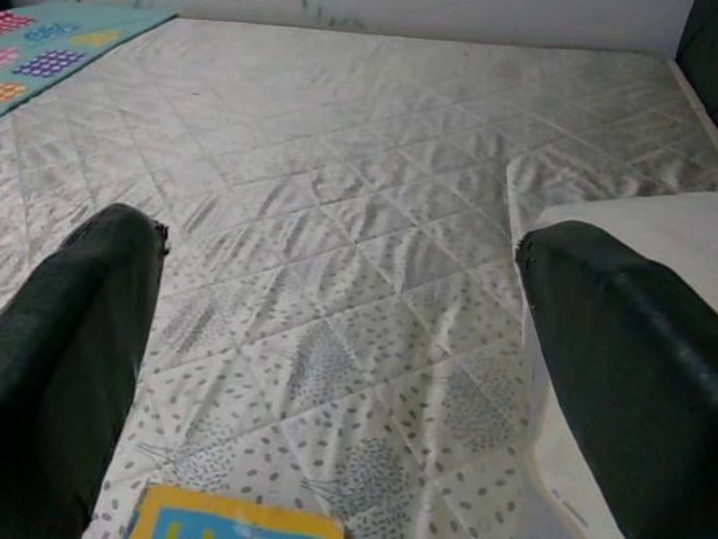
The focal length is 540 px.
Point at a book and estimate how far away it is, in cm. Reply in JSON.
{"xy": [170, 512], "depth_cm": 43.5}
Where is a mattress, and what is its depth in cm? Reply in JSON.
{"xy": [333, 178], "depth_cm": 82.8}
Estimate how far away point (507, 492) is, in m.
0.453
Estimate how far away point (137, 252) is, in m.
0.086
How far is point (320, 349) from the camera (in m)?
0.570
